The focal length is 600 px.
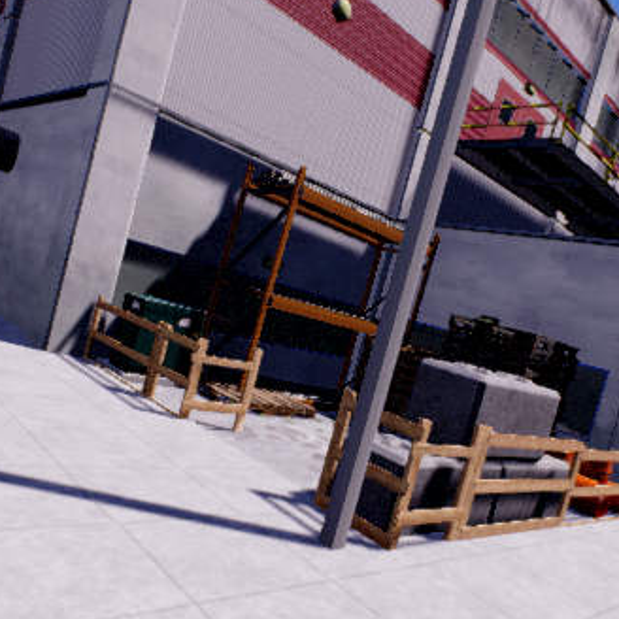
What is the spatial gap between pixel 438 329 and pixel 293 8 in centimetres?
796

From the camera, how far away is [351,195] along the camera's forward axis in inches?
612

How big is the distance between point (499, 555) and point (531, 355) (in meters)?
5.13

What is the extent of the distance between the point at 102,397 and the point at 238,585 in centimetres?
531

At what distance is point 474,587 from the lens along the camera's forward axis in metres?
5.24

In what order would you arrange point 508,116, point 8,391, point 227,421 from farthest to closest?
point 508,116
point 227,421
point 8,391

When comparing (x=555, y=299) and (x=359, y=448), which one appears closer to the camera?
(x=359, y=448)

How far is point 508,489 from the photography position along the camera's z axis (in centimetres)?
692

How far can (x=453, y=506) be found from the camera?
6300 mm

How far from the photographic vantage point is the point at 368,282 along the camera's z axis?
53.2 feet

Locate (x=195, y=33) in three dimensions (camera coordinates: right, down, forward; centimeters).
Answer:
(-215, -528, 1228)

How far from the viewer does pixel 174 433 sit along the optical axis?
7.95m

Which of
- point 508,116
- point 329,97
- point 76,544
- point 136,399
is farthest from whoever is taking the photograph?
point 508,116

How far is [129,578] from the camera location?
4.03 m

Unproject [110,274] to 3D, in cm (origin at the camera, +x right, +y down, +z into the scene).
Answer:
(-371, -61, 1178)

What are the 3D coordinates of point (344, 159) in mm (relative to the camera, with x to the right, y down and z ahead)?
(917, -3637, 15174)

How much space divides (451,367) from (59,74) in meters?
11.6

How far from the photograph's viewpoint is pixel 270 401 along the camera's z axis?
38.5 feet

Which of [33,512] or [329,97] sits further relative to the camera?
[329,97]

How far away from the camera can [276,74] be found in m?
13.6

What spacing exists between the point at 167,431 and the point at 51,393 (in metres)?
1.75

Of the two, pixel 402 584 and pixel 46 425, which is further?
pixel 46 425

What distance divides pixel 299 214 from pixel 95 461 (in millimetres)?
9180
